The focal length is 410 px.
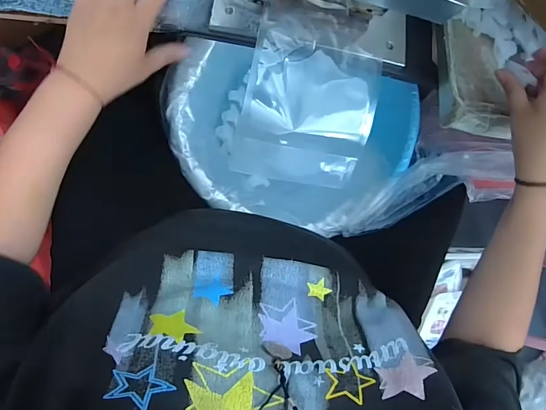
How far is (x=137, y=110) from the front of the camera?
68.7cm

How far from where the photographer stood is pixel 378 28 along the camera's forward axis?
16.39 inches

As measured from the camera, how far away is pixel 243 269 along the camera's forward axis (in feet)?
1.32

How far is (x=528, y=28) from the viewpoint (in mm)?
399

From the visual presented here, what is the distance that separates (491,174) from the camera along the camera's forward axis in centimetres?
45.5

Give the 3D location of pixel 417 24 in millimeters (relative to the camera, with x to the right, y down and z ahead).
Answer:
(184, -204, 441)

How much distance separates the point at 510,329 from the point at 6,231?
1.689ft

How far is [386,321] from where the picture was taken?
37.7cm

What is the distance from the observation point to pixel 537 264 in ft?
1.22

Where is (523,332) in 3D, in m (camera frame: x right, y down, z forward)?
(0.285, 0.153, 0.382)

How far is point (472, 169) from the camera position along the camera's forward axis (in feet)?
1.56

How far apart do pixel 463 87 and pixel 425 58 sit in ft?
0.21

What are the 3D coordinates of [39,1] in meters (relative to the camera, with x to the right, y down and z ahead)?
(-0.248, -0.216, 0.351)

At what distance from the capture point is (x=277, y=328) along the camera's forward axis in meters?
0.36
